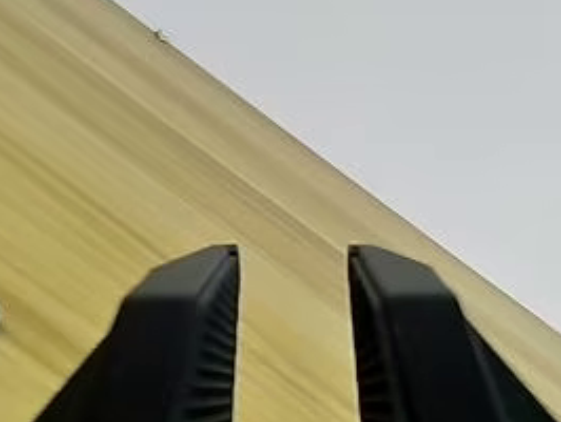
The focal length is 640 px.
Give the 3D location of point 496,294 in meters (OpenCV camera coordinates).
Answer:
(0.237, 0.091, 0.698)

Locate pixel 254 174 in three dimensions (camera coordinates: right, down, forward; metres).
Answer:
(-0.023, -0.033, 0.571)

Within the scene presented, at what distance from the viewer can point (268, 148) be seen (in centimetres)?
64.9

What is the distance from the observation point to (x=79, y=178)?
39.5 centimetres

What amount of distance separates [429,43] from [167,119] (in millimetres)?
283

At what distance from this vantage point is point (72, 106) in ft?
1.527

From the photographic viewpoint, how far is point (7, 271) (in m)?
0.300

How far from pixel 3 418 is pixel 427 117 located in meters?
0.533

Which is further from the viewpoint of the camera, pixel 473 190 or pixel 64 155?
pixel 473 190

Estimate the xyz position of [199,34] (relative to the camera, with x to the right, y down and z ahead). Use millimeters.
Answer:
(-89, -194, 704)

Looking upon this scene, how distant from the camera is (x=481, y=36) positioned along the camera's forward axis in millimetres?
637

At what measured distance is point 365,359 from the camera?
3.04 inches

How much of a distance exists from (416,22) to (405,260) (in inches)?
23.88

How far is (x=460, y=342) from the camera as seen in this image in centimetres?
6.9

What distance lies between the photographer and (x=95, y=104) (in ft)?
1.608

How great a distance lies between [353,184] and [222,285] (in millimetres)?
641

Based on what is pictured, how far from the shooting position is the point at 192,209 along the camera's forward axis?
44.7 centimetres

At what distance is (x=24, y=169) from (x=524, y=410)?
0.353 metres

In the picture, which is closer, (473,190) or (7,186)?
(7,186)

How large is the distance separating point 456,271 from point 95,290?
17.99 inches
